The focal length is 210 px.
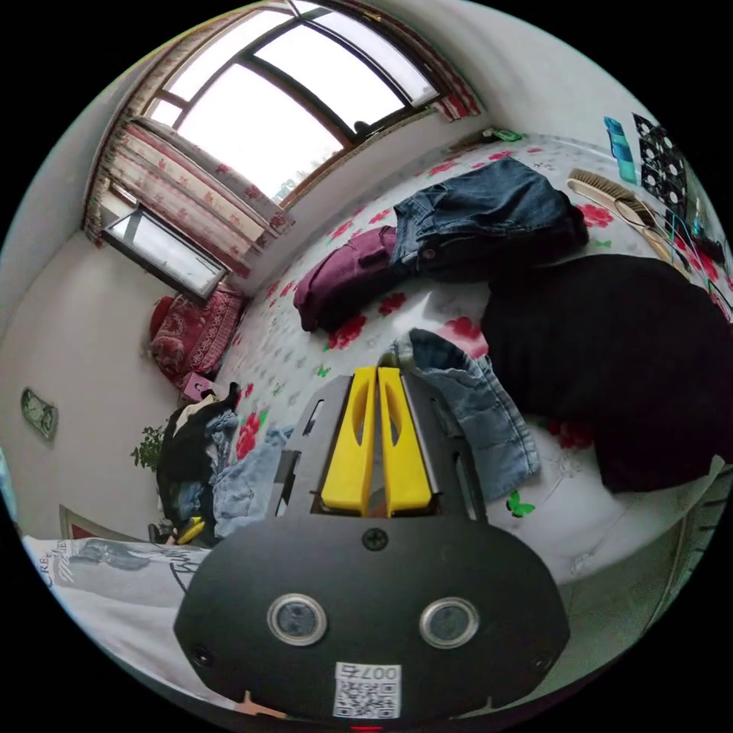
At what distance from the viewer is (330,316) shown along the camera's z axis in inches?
22.91

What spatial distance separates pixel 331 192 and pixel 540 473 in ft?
5.663

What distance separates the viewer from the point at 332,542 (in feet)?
0.146

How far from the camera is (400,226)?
43.2 centimetres

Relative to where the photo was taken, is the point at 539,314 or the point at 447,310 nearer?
the point at 539,314

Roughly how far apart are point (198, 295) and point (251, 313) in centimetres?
53.8

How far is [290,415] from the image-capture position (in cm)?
54.7

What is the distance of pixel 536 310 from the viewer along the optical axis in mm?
224

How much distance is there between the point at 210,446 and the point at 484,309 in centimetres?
103.9

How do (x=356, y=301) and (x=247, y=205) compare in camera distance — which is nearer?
(x=356, y=301)

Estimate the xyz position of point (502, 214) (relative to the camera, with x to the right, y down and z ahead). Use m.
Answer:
(0.225, -0.258, 0.250)

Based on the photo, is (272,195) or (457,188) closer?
(457,188)

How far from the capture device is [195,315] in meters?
1.404

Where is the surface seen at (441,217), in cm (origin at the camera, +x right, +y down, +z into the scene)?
(13.9, -27.9, 31.3)

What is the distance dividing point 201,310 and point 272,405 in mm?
1484

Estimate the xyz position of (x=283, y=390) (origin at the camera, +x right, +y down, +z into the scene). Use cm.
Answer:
(-24.7, 5.2, 63.2)

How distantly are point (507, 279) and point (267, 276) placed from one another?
1.845 meters

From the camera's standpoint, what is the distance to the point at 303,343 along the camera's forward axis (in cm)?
69.5

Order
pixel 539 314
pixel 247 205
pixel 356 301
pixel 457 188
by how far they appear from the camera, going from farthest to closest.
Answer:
1. pixel 247 205
2. pixel 356 301
3. pixel 457 188
4. pixel 539 314

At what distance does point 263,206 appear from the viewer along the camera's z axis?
113.2 cm

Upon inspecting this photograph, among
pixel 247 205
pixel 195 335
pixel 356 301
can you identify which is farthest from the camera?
pixel 195 335

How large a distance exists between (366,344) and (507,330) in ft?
1.008

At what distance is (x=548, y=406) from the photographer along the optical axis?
0.193 meters
